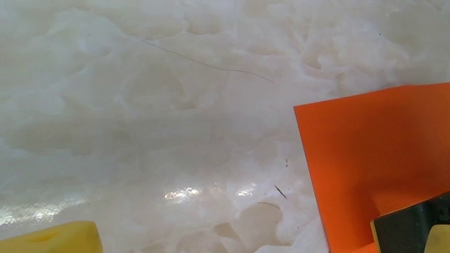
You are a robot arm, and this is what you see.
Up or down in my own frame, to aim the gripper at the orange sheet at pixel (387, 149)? down
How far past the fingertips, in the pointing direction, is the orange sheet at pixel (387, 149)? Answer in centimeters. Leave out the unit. 12.3
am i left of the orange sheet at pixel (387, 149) yes
